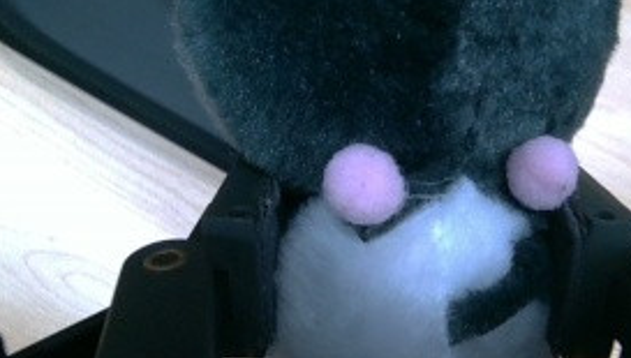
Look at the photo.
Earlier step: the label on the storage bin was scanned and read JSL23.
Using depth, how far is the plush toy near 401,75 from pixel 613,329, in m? ~0.05 m
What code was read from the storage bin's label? JSL23
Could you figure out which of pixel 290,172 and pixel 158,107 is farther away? pixel 158,107
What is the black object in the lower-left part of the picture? part of the gripper
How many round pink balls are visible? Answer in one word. Two
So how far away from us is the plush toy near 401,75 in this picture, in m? ~0.07 m
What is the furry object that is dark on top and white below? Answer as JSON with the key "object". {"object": "plush toy"}
